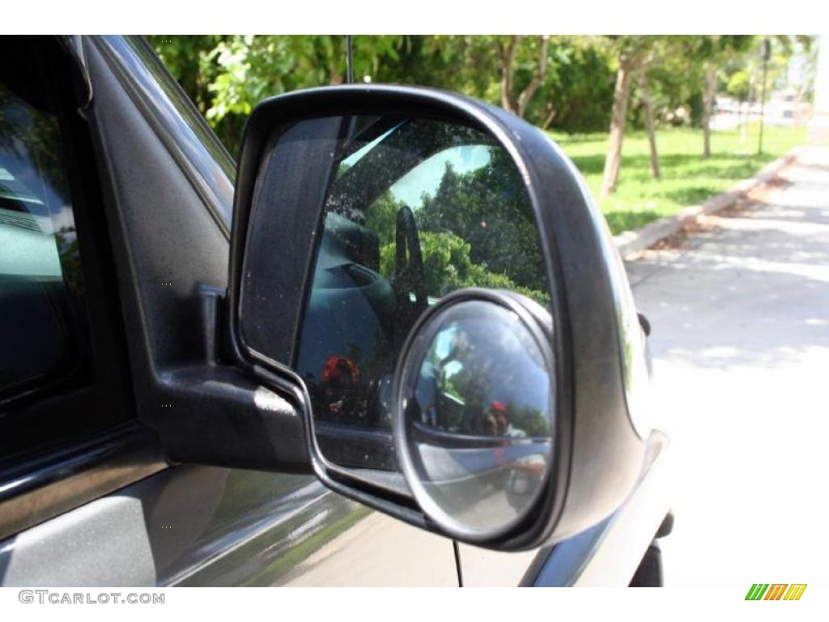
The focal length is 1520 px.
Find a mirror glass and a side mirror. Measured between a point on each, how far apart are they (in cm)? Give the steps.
Mirror glass: pixel (381, 254), depth ≈ 83.0 cm
Side mirror: pixel (438, 311), depth ≈ 79.4 cm
Offset in the image plane ≈ 4.3 cm
Depth offset = 83.0 − 79.4 = 3.6 cm
Straight-line distance = √(offset in the image plane² + depth offset²) = √(4.3² + 3.6²) = 5.6 cm
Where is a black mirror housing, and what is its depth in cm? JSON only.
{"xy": [566, 267], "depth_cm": 77.3}
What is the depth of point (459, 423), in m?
0.786
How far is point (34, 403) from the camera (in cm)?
82.7
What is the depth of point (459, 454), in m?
0.787
